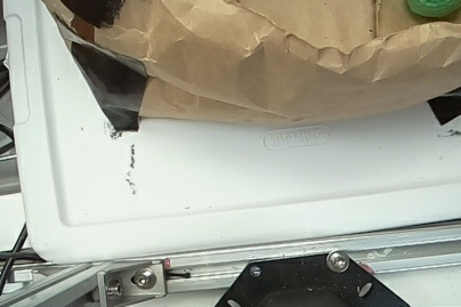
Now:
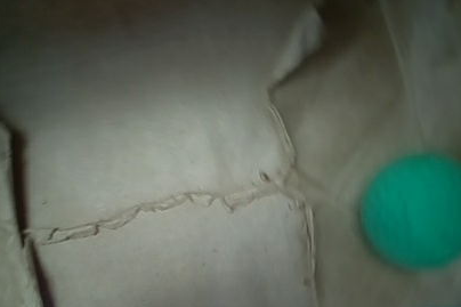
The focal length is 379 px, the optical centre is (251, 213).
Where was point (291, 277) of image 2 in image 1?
[363, 24]
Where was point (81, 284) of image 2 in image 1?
[253, 7]
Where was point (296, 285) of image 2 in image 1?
[365, 28]
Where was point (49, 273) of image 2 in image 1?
out of view
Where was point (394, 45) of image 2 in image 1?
out of view
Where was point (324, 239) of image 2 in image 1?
[384, 4]
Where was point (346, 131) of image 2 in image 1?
out of view
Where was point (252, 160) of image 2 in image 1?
out of view
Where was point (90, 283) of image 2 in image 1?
[258, 7]
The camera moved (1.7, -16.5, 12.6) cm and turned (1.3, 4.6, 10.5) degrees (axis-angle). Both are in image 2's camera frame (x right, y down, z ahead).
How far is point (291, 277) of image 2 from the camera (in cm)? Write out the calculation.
In image 1: (363, 24)
Lens distortion: too large to triangulate
Estimated depth ≈ 14.6 cm
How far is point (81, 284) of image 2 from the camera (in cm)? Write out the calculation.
In image 1: (253, 7)
Lens distortion: too large to triangulate
Estimated depth ≈ 14.1 cm
